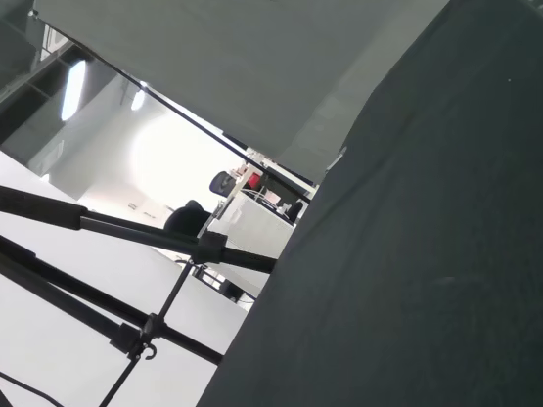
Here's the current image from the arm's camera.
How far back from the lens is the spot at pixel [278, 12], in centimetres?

175.2

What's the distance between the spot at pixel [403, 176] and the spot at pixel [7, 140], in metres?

7.647

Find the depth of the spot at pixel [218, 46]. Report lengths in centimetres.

192.3

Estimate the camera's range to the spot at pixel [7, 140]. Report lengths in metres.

7.288

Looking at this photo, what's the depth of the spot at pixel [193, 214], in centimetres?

303.5

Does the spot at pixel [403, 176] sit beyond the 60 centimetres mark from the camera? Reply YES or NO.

NO

